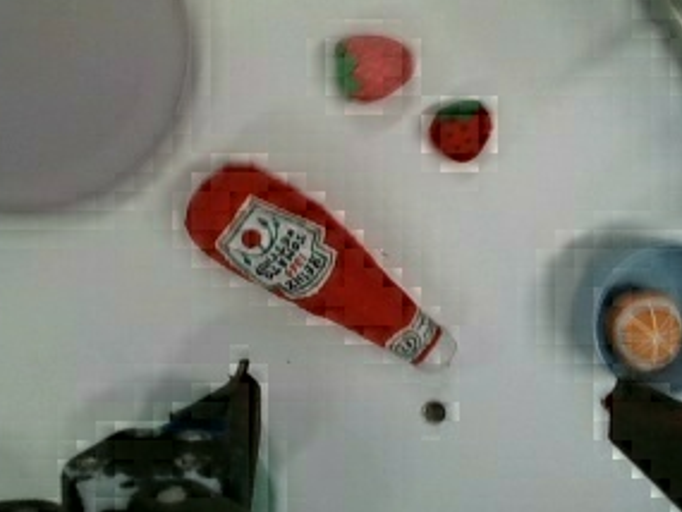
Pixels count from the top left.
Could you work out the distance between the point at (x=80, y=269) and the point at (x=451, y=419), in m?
0.269m
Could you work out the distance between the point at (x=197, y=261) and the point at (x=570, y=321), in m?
0.257m
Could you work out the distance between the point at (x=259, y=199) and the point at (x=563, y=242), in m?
0.215m
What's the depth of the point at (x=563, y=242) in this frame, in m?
0.523m
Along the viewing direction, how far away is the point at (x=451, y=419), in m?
0.504m
